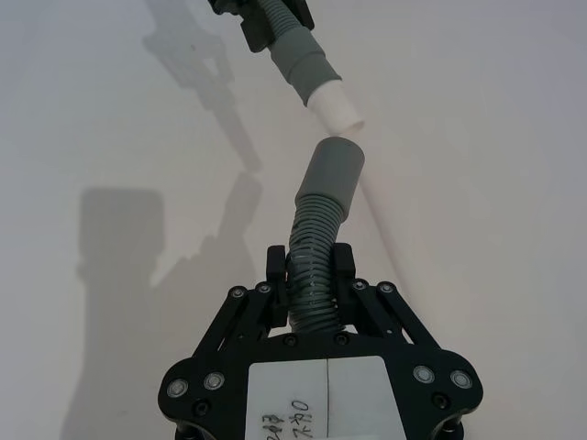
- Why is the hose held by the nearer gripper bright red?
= The hose held by the nearer gripper isn't red; it is grey.
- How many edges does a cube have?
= Twelve edges
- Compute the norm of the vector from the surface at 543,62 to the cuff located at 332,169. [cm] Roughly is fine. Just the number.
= 37
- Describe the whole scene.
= A black gripper at the bottom holds a grey ribbed hose with a smooth end, pointing towards another grey hose piece with a white tip at the top. The background is a plain pale surface with soft shadows on it.
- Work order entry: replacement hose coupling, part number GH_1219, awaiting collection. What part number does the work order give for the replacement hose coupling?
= The work order gives the part number as GH_1219.
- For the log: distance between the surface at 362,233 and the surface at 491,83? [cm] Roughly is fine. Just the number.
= 23
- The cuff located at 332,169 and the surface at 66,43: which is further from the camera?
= surface at 66,43
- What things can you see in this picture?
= There are two grey ribbed hoses with smooth end pieces, a white tube tip on one of them, black grippers, and a pale surface with shadows on it.
